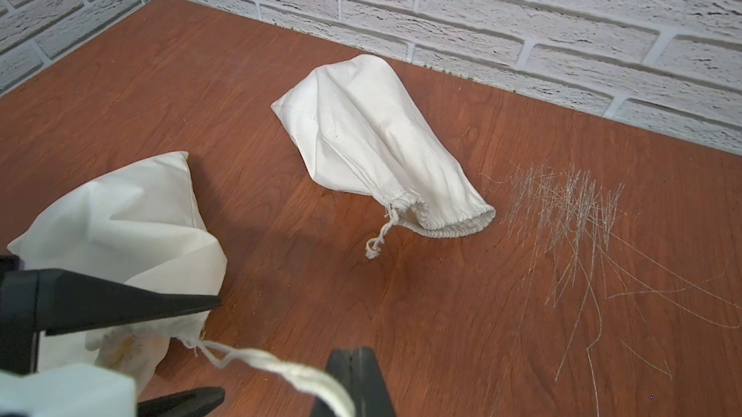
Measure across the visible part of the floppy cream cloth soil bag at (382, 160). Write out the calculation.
Physical size ~ 12.4 cm
Opposite edges: (341, 190), (429, 127)
Size in the image = sqrt((429 - 341)**2 + (190 - 127)**2) = 108 px
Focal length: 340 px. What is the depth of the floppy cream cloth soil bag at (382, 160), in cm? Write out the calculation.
Distance from the camera = focal length * physical size / size in the image = 340 * 12.4 / 108 = 39.0 cm
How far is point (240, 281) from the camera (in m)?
0.36
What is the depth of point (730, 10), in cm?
37.2
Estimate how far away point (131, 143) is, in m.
0.48
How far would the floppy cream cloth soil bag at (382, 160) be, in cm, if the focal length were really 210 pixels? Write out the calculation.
Distance from the camera = focal length * physical size / size in the image = 210 * 12.4 / 108 = 24.1 cm
